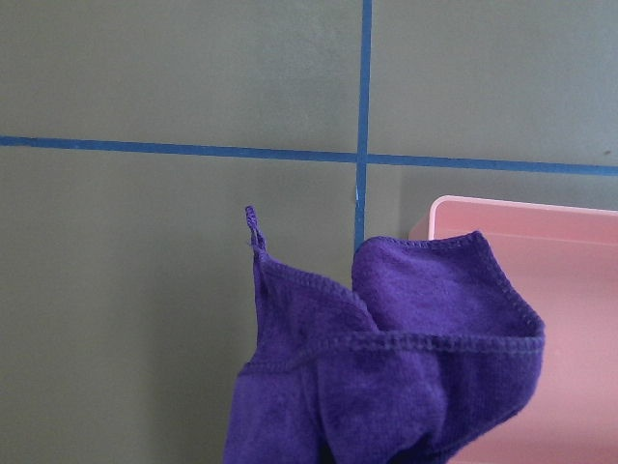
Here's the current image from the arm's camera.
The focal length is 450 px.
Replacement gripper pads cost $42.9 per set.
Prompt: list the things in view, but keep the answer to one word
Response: Cloth

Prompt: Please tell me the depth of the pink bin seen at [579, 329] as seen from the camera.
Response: about 0.443 m

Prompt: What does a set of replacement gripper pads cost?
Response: $42.9

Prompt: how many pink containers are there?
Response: Just one

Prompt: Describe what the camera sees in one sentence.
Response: A bunched-up purple cloth with stitched edges is in front of a pink plastic bin, over a grey surface marked with crossing blue lines.

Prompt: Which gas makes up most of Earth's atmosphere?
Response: Nitrogen

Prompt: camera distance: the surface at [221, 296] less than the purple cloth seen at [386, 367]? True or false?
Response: false

